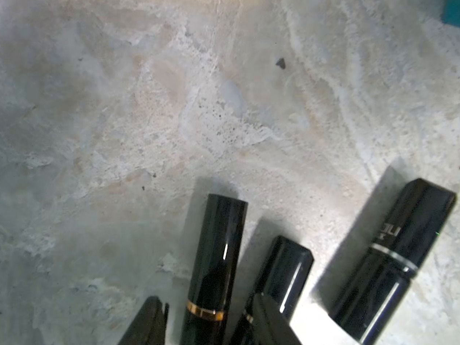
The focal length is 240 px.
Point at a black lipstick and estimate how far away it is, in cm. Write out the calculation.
Pixel: (374, 290)
Edges: (348, 333), (437, 185)
Apparent size = √((437 − 348)² + (333 − 185)²) = 173 px
Actual size ≈ 7.5 cm
Distance = focal length × actual size / apparent size = 240 × 7.5 / 173 = 10.4 cm
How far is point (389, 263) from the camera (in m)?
0.11
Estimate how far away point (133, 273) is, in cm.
12.7
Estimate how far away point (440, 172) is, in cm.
13.0
